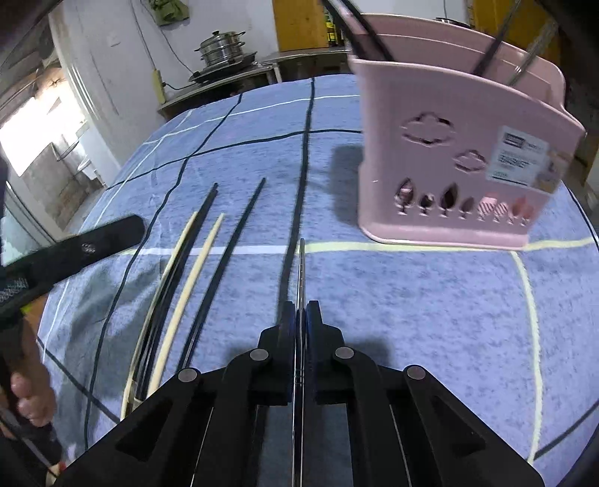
how far past the point at 350,390 is the point at 302,425, depth-wise Answer: approximately 0.024 metres
How much distance separates the camera from the point at 209,209? Answer: approximately 0.200 metres
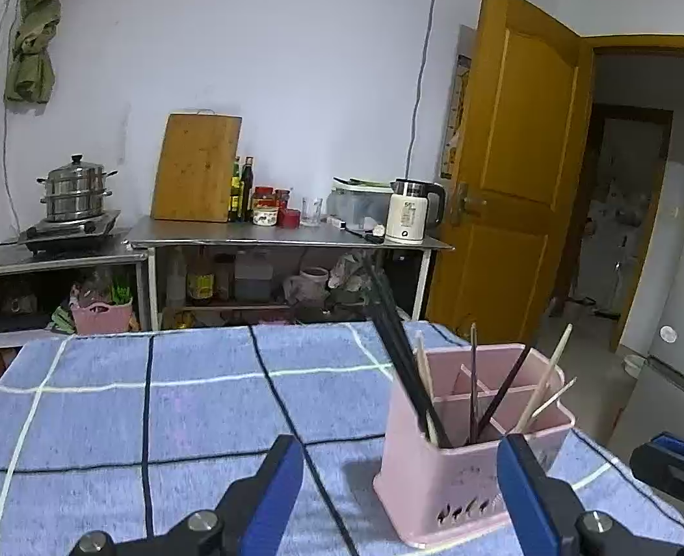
how far past the point at 603,526 is the point at 564,209, depth-wise Answer: approximately 1.800 metres
How much distance separates the camera from the point at 132,129? Answer: approximately 1.408 metres
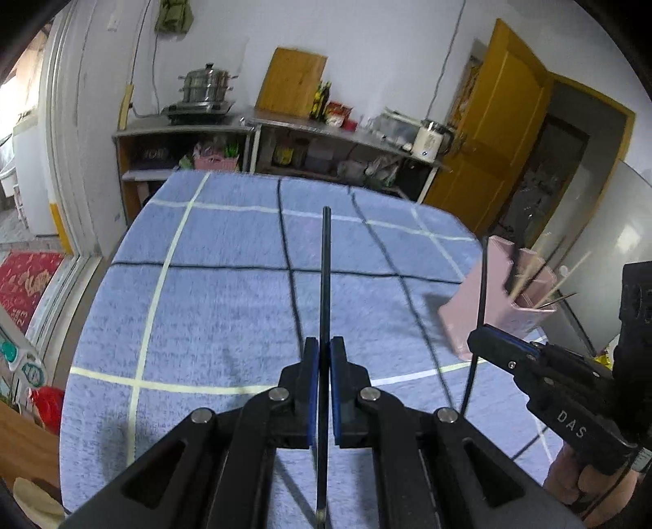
how far past the point at 177,311 is the point at 195,168, depth-wise Answer: approximately 0.790 metres
How much distance separates the camera from the point at 387,389? Answer: approximately 0.238 metres
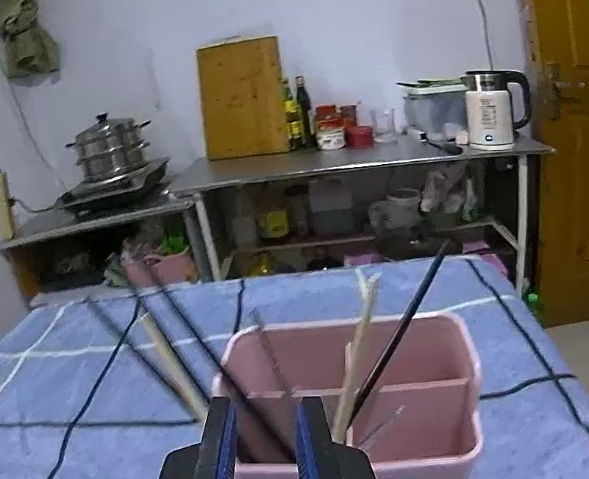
how far past the point at 530,473 is the point at 104,275, depth-wise Answer: approximately 1.180 metres
How much distance separates the camera from the point at 409,153? Answer: approximately 1.345 metres
